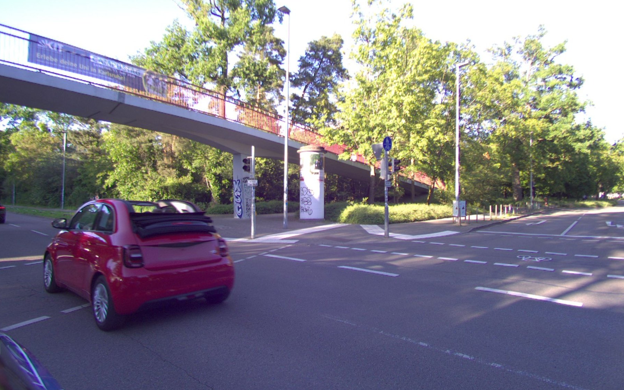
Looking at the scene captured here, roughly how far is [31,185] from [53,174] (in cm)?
937

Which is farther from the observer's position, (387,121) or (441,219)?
(441,219)

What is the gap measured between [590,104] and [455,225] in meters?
37.5

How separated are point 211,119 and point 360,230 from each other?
902 centimetres

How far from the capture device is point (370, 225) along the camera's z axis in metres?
17.7

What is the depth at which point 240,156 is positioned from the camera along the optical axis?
20559 millimetres

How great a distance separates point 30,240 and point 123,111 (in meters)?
6.01

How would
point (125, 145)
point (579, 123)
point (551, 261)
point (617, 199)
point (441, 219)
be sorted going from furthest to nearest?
1. point (617, 199)
2. point (579, 123)
3. point (125, 145)
4. point (441, 219)
5. point (551, 261)

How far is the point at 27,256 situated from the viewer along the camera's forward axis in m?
8.54

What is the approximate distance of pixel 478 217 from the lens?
2483cm

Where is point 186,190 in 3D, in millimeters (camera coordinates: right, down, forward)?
(-10672, -360, 28928)

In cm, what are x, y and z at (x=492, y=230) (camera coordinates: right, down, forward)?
(865, 164, 1680)

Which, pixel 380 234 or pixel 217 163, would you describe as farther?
pixel 217 163

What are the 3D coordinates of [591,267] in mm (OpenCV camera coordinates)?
(6276, 1586, 7930)

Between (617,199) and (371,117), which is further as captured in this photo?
(617,199)

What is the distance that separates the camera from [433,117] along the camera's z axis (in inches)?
748

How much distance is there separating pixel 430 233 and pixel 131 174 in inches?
985

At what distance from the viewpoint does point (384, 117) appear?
22631 mm

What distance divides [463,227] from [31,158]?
5627 centimetres

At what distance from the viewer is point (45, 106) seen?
13548 millimetres

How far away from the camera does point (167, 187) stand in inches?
1069

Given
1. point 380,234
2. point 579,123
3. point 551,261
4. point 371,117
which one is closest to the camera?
point 551,261

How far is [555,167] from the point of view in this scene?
53.8 meters
